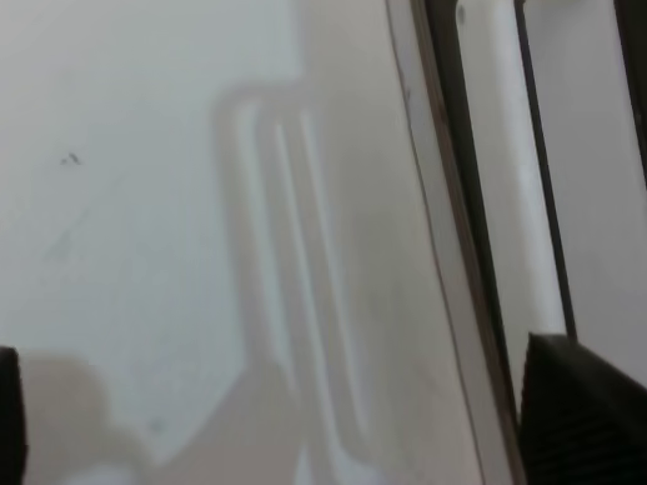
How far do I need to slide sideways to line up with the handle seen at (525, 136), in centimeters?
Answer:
About 4.2 cm right.
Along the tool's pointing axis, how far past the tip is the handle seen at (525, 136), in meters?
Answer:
Estimated 0.023 m.
